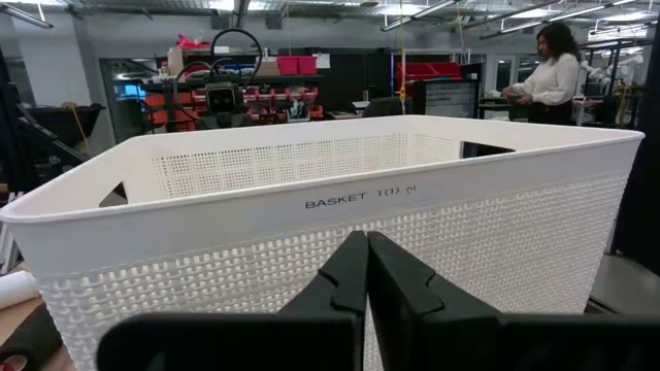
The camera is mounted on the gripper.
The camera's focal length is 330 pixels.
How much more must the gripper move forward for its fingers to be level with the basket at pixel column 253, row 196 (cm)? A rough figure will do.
5

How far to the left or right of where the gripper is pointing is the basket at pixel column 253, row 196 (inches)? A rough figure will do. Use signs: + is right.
-2

